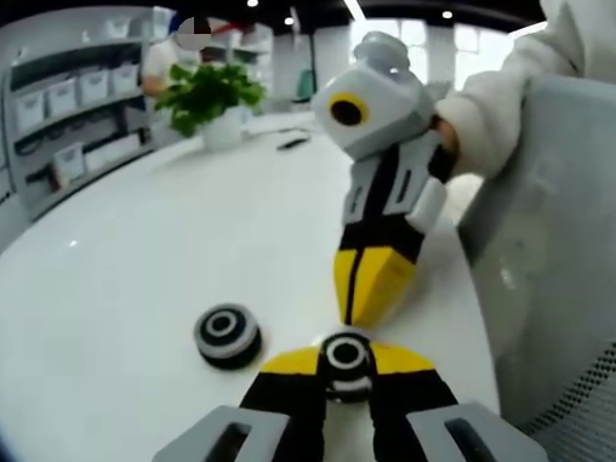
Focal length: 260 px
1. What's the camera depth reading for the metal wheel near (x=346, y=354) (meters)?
0.12 m from the camera.
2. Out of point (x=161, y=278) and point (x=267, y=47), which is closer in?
Looks like point (x=161, y=278).
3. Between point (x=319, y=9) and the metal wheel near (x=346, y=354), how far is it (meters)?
5.57 m
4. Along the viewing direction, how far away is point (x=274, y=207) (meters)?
0.33 m from the camera.
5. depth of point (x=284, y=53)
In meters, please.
About 4.09 m.
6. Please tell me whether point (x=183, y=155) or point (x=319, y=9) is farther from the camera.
It would be point (x=319, y=9).
